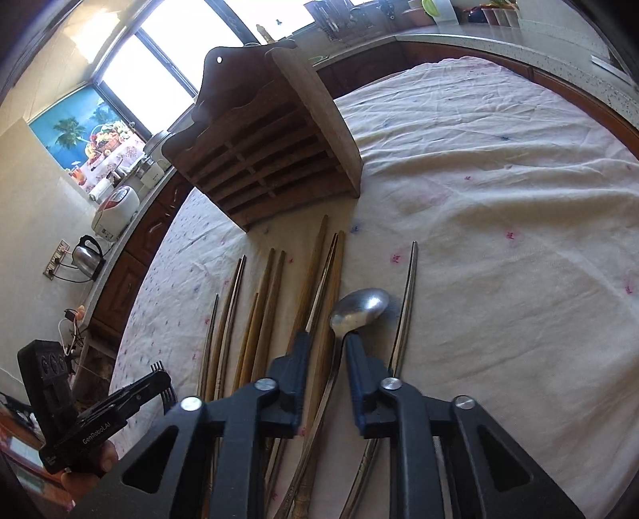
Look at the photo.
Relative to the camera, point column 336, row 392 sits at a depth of 119 millimetres.
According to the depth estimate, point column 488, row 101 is 186 millimetres from the camera.
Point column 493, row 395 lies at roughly 79 millimetres from the camera.
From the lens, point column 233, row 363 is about 166 millimetres away.
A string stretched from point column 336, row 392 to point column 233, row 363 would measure 88 millimetres.
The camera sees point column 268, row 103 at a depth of 136 millimetres.
